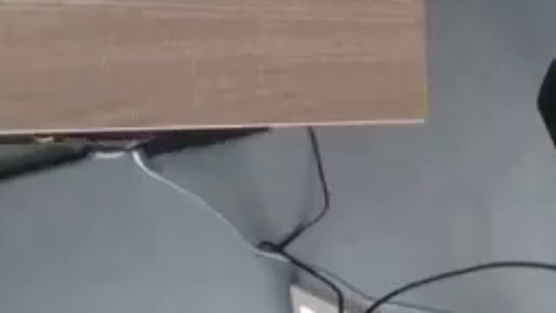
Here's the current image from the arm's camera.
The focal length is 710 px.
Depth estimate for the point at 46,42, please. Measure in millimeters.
about 344 mm
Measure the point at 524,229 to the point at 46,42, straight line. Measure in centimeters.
about 122.6 cm
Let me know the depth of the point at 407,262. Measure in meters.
about 1.297 m
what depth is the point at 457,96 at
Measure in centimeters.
about 130.7 cm
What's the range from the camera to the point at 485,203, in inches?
about 53.4 in
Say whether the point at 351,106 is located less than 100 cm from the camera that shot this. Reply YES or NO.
YES
